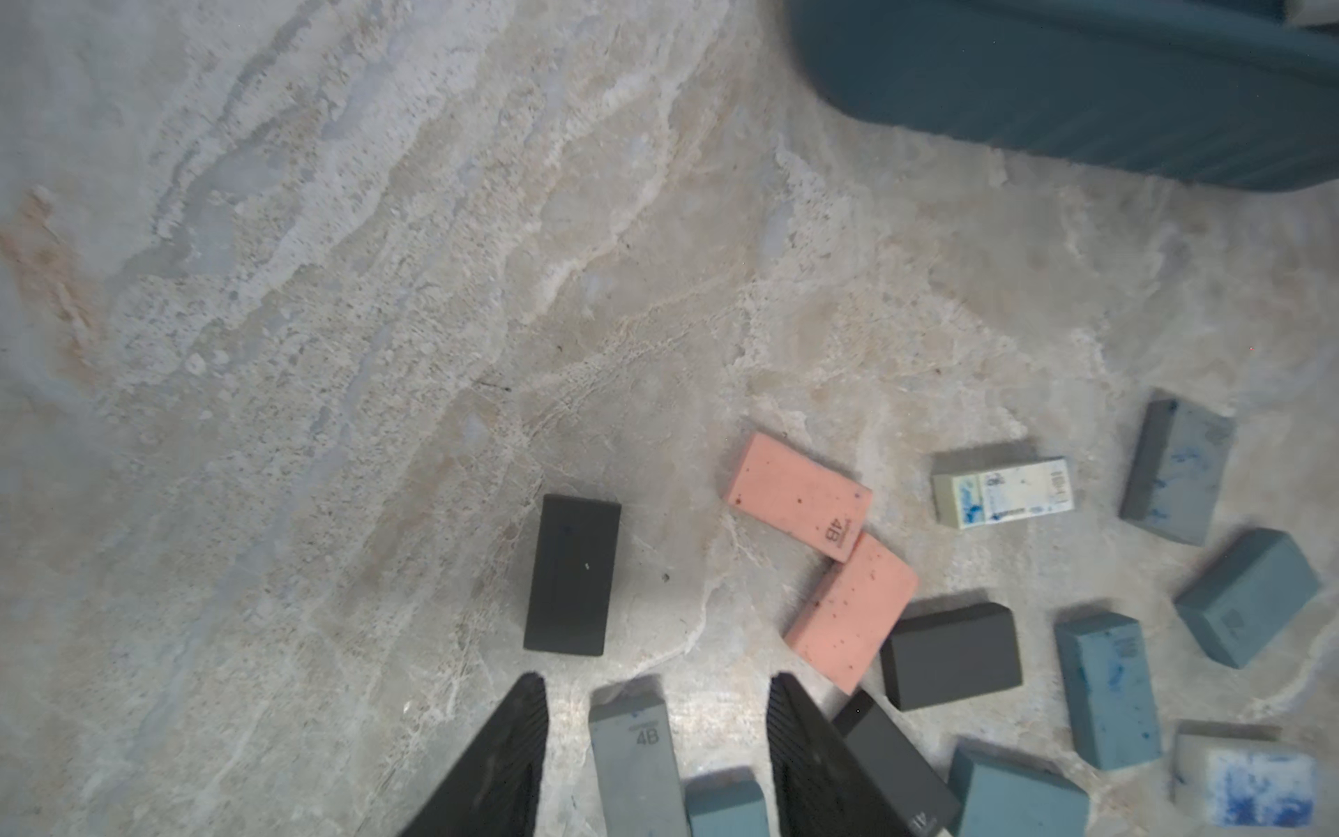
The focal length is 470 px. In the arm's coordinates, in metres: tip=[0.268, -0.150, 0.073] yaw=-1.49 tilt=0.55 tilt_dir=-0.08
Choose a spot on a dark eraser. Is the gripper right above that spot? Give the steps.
Dark eraser: pixel (579, 524)
Going straight down, the gripper lands at: (643, 602)
Error right in the image: about -0.021 m
Error up in the image: about 0.025 m
Image right, in the arm's axes = (cos(yaw), sin(yaw)) = (cos(-1.49), sin(-1.49)) = (0.081, -0.997)
Image up, in the arm's axes = (-sin(yaw), cos(yaw)) = (0.997, 0.081)
Move = error right * image right + error up * image up = -0.021 * (0.081, -0.997) + 0.025 * (0.997, 0.081) = (0.023, 0.023) m
New position = tip + move = (0.268, -0.150) + (0.023, 0.023) = (0.291, -0.127) m
Distance to move = sqrt(0.023^2 + 0.023^2) = 0.033 m
Lined up (within 0.02 m)? 0.033 >= 0.02, so no
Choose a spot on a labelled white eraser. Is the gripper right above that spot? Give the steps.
Labelled white eraser: pixel (1015, 492)
Going straight down, the gripper lands at: (643, 602)
Error right in the image: about 0.123 m
Error up in the image: about 0.033 m
Image right, in the arm's axes = (cos(yaw), sin(yaw)) = (cos(-1.49), sin(-1.49)) = (0.081, -0.997)
Image up, in the arm's axes = (-sin(yaw), cos(yaw)) = (0.997, 0.081)
Move = error right * image right + error up * image up = 0.123 * (0.081, -0.997) + 0.033 * (0.997, 0.081) = (0.043, -0.120) m
New position = tip + move = (0.268, -0.150) + (0.043, -0.120) = (0.311, -0.270) m
Distance to move = sqrt(0.043^2 + (-0.120)^2) = 0.127 m
Lined up (within 0.02 m)? 0.127 >= 0.02, so no
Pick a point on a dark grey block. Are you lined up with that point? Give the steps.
Dark grey block: pixel (1188, 434)
Going straight down, the gripper lands at: (643, 602)
Error right in the image: about 0.192 m
Error up in the image: about 0.052 m
Image right, in the arm's axes = (cos(yaw), sin(yaw)) = (cos(-1.49), sin(-1.49)) = (0.081, -0.997)
Image up, in the arm's axes = (-sin(yaw), cos(yaw)) = (0.997, 0.081)
Move = error right * image right + error up * image up = 0.192 * (0.081, -0.997) + 0.052 * (0.997, 0.081) = (0.067, -0.187) m
New position = tip + move = (0.268, -0.150) + (0.067, -0.187) = (0.335, -0.337) m
Distance to move = sqrt(0.067^2 + (-0.187)^2) = 0.199 m
Lined up (within 0.02 m)? 0.199 >= 0.02, so no
